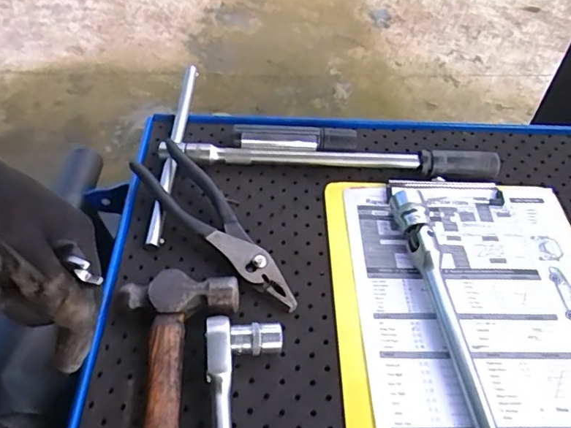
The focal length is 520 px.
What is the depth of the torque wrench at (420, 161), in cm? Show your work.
Edges: (193, 159), (500, 166)
Actual span parallel to the image plane ≈ 31.3 cm
Span in the image = √((500 − 193)² + (166 − 159)²) = 307 px
Distance from the camera = focal length × actual span ÷ span in the image = 520 × 31.3 ÷ 307 = 53.0 cm
